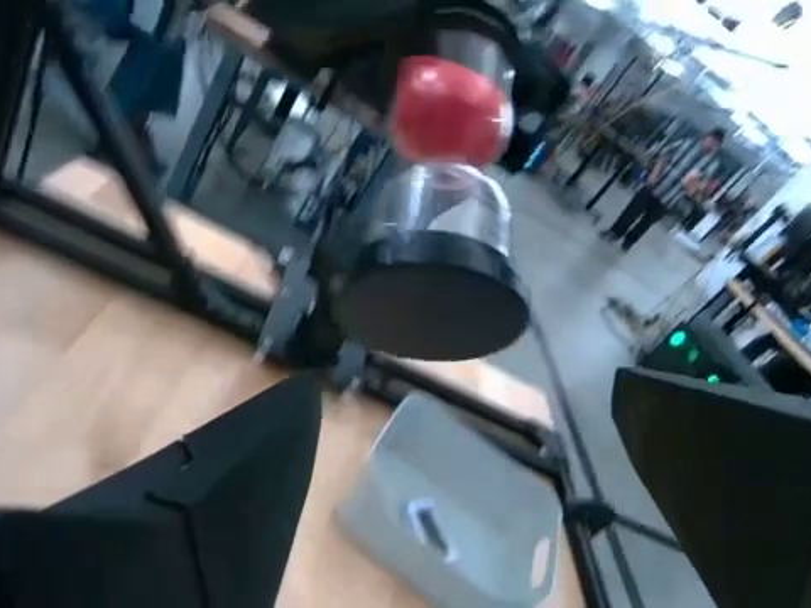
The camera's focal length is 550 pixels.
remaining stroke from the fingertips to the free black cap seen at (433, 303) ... 0.021 m
